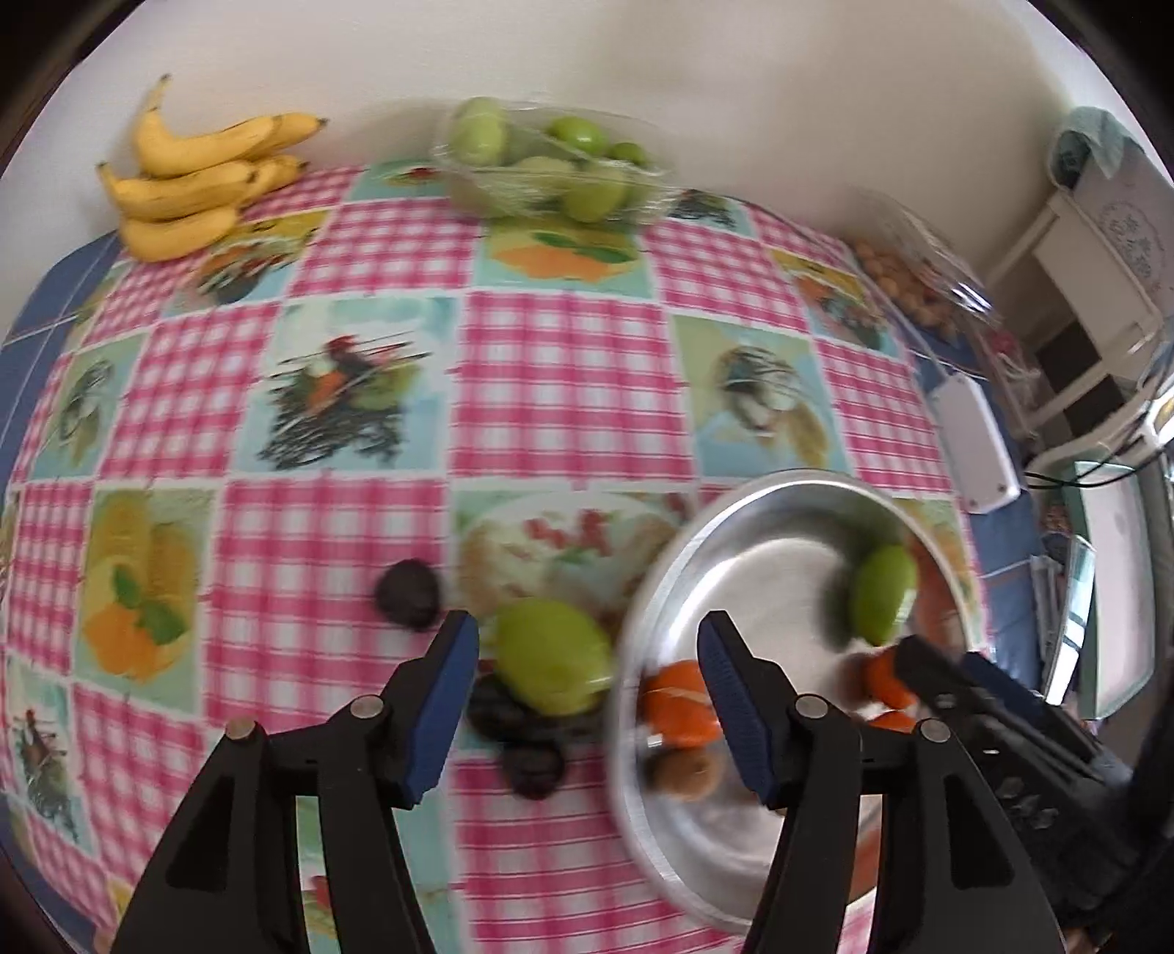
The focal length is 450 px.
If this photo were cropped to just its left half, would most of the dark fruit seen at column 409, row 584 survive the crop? yes
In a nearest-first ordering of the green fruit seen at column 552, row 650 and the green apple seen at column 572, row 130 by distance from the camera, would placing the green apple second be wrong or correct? correct
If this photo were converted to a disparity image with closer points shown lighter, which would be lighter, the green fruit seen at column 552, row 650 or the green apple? the green fruit
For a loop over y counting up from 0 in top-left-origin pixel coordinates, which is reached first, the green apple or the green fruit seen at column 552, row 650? the green apple
